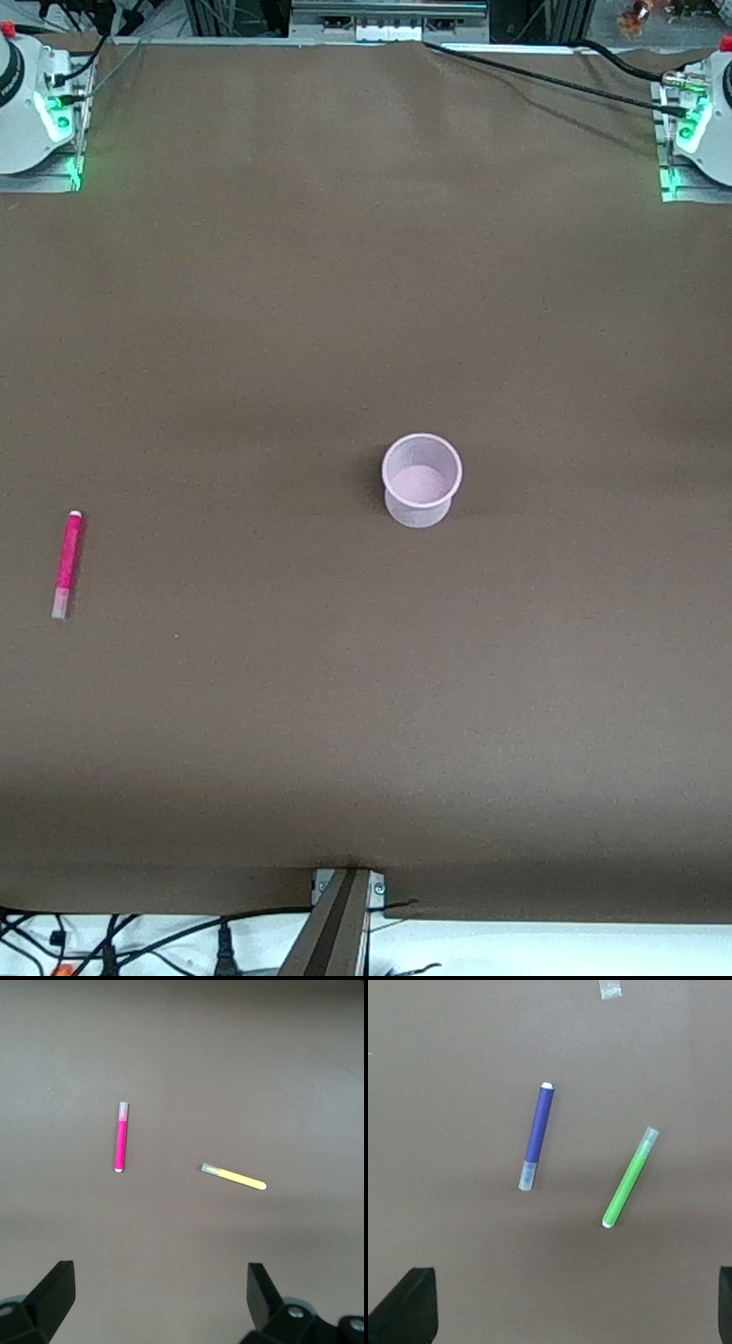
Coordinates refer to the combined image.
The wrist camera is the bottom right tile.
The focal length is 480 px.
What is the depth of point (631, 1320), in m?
0.59
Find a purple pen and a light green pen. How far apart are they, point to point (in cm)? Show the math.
Purple pen: pixel (536, 1137), depth ≈ 57.2 cm
Light green pen: pixel (630, 1178), depth ≈ 56.8 cm
Offset across the image ≈ 12.2 cm
Depth offset = 57.2 - 56.8 = 0.4 cm
Distance = sqrt(offset across the image^2 + depth offset^2) = sqrt(12.2^2 + 0.4^2) = 12.2 cm
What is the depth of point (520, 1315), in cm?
59.5
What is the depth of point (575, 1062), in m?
0.57
